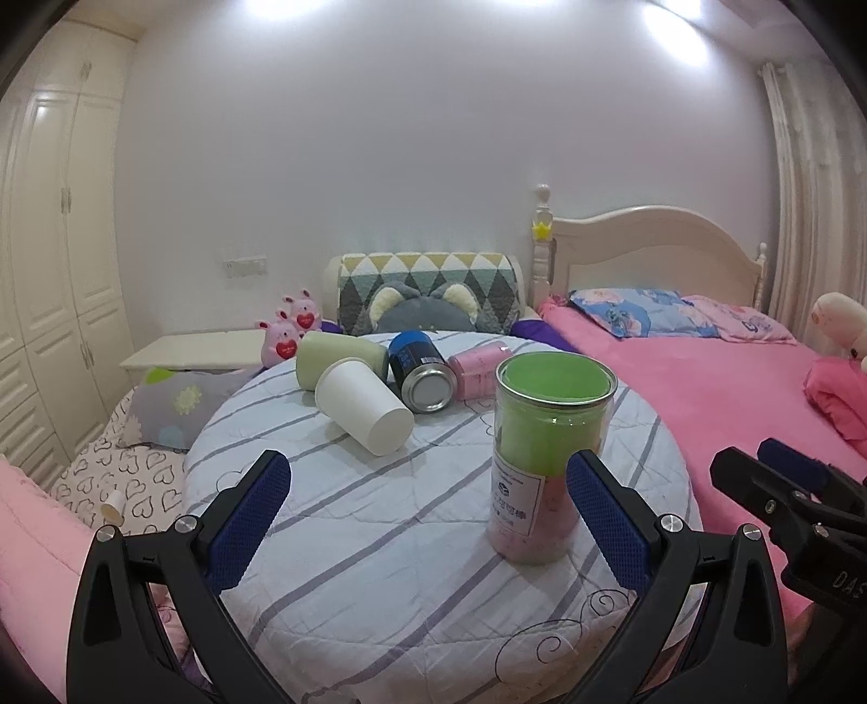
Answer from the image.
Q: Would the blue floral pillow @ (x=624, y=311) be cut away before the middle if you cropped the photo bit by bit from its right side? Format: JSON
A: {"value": "yes"}
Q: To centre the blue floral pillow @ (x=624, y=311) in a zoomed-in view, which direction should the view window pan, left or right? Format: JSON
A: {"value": "right"}
